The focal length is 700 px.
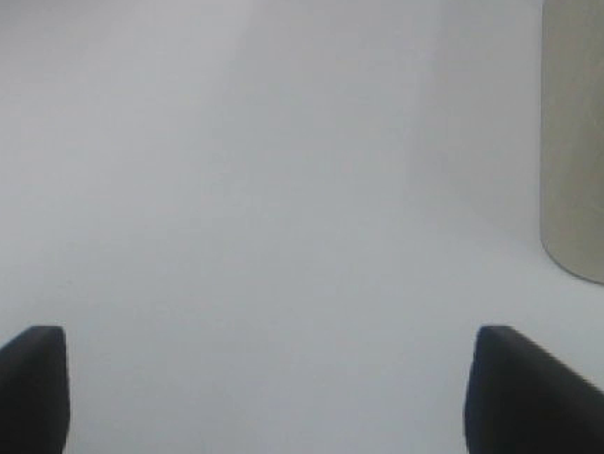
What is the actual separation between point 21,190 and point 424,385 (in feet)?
0.918

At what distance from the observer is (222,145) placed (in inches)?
19.34

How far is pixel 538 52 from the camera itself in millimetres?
580

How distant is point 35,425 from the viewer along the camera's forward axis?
103 mm

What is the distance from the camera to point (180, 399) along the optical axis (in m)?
0.377

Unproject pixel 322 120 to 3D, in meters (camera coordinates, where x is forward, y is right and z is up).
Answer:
(0.514, 0.015, 0.079)

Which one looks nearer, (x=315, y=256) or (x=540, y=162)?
(x=315, y=256)

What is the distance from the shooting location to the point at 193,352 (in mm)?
394

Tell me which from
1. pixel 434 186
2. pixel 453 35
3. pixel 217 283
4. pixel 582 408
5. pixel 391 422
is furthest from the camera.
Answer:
pixel 453 35

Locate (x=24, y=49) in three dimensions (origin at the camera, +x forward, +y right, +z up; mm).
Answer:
(538, -217, 139)

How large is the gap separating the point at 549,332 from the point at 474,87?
0.693ft

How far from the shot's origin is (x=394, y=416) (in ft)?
1.251

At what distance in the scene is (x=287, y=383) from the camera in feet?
1.270

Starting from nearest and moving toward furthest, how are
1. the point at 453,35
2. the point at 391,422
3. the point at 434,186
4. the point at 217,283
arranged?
the point at 391,422
the point at 217,283
the point at 434,186
the point at 453,35

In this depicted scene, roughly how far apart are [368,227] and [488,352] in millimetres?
343

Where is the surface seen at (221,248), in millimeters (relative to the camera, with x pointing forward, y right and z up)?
(438, -51, -13)

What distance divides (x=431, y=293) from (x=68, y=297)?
21.6cm

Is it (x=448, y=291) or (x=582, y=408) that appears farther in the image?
(x=448, y=291)

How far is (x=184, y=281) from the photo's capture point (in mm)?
421

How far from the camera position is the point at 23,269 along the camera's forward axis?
418 millimetres

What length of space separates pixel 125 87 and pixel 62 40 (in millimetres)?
79

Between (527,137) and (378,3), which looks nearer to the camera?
(527,137)

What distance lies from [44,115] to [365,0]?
0.291 metres
